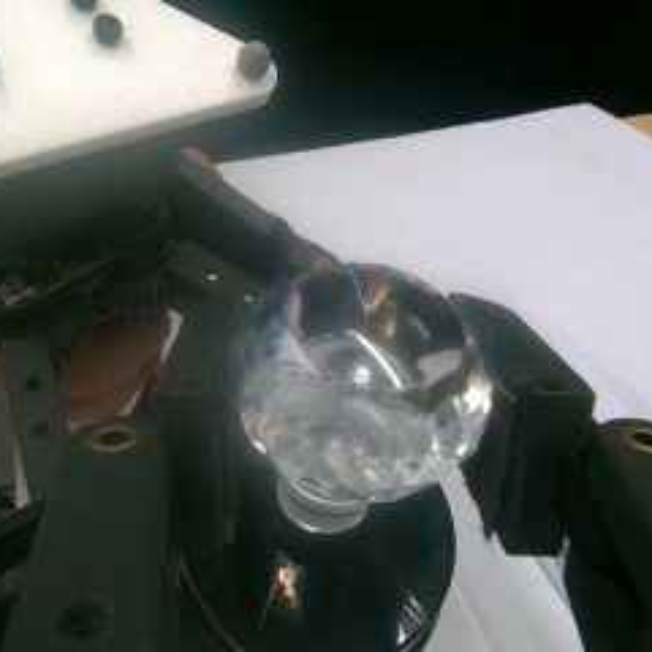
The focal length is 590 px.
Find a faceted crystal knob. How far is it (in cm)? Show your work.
Location: (365, 387)
Edges: (306, 274), (410, 490)
Apparent size = √((410 − 306)² + (490 − 274)²) = 240 px
Physical size ≈ 3.4 cm
Depth = focal length × physical size / apparent size = 590 × 3.4 / 240 = 8.4 cm
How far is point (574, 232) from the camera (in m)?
0.379
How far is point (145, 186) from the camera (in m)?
0.134
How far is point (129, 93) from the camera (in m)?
0.091
